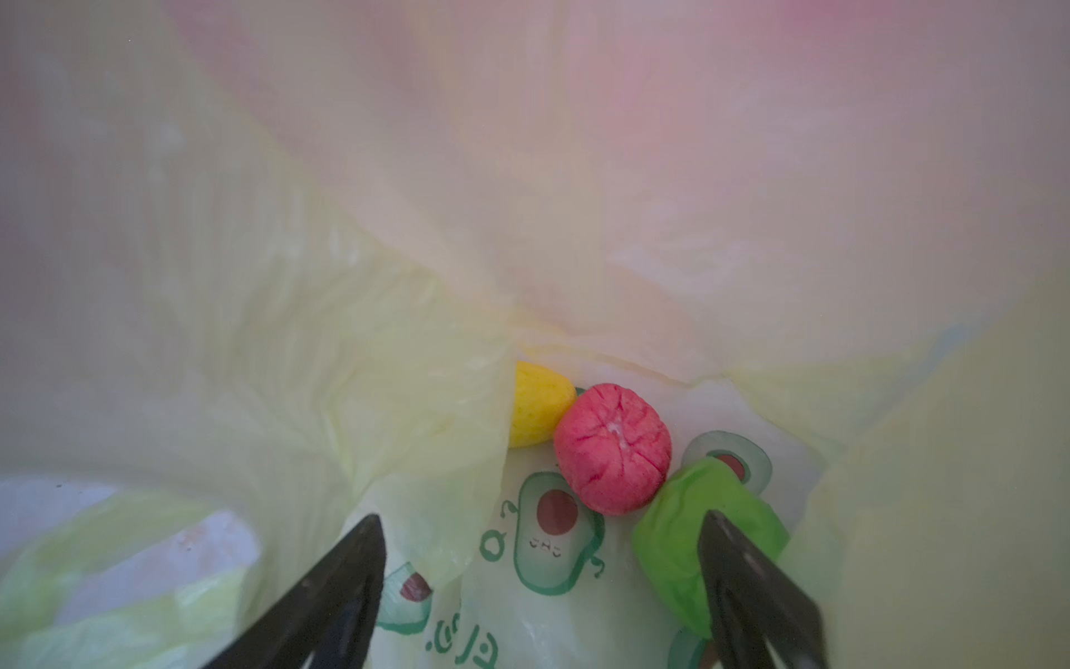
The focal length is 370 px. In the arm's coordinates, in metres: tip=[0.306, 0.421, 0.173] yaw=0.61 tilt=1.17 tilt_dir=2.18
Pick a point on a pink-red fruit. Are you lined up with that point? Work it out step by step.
Pink-red fruit: at (612, 449)
Where the gripper would land if lowered vertically: (537, 603)
Gap right in the picture ≈ 0.043 m
Gap up in the picture ≈ 0.064 m
Picture right, in the arm's axes = (cos(yaw), sin(yaw)) = (cos(0.61), sin(0.61)) = (0.820, 0.573)
Picture up, in the arm's axes = (-sin(yaw), cos(yaw)) = (-0.573, 0.820)
Move = gap right × picture right + gap up × picture up = 0.043 × (0.820, 0.573) + 0.064 × (-0.573, 0.820) = (-0.001, 0.077) m
New position = tip + move = (0.306, 0.421) + (-0.001, 0.077) = (0.305, 0.498) m
Length of the move = √((-0.001)² + 0.077²) = 0.077 m
Lined up (within 0.02 m)? 0.077 ≥ 0.02, so no
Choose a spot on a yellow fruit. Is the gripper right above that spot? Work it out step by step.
Yellow fruit: at (539, 410)
Where the gripper would land if lowered vertically: (537, 603)
Gap right in the picture ≈ 0.000 m
Gap up in the picture ≈ 0.096 m
Picture right, in the arm's axes = (cos(yaw), sin(yaw)) = (cos(0.61), sin(0.61)) = (0.820, 0.573)
Picture up, in the arm's axes = (-sin(yaw), cos(yaw)) = (-0.573, 0.820)
Move = gap right × picture right + gap up × picture up = 0.000 × (0.820, 0.573) + 0.096 × (-0.573, 0.820) = (-0.055, 0.079) m
New position = tip + move = (0.306, 0.421) + (-0.055, 0.079) = (0.251, 0.500) m
Length of the move = √((-0.055)² + 0.079²) = 0.096 m
Lined up (within 0.02 m)? 0.096 ≥ 0.02, so no
